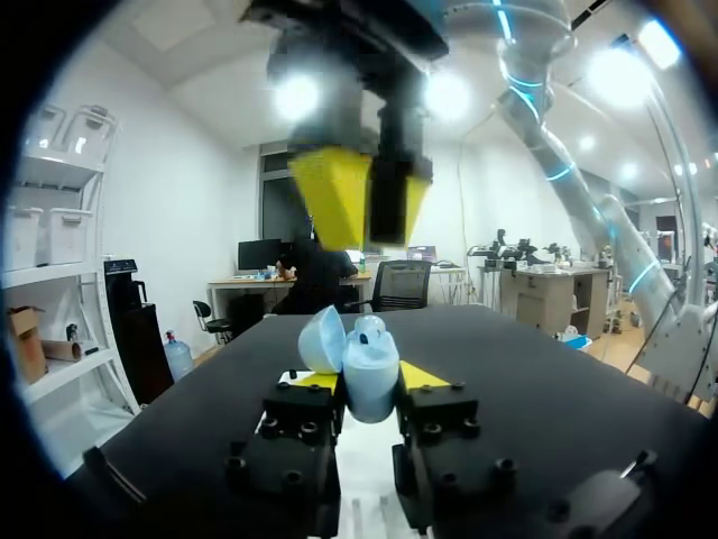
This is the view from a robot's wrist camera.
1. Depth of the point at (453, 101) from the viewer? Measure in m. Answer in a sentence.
It's about 1.86 meters away.
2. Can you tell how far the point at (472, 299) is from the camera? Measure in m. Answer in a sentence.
That's 2.60 meters.
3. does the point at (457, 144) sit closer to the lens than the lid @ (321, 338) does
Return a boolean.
false
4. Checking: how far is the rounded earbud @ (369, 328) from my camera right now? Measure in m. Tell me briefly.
Maybe 0.11 meters.
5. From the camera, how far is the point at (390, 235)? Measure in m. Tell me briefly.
Looks like 0.11 meters.
